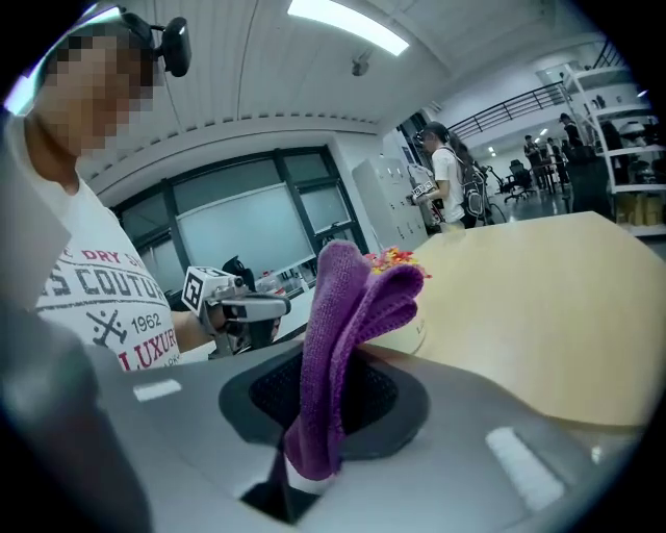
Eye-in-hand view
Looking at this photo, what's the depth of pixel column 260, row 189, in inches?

85.3 in.

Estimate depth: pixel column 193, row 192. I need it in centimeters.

177.2 cm.

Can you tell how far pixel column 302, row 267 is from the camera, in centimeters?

246.5 cm.

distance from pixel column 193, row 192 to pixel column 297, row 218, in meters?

1.672 m.

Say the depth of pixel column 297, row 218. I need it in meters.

2.432 m.

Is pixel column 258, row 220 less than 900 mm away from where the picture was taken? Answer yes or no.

No.

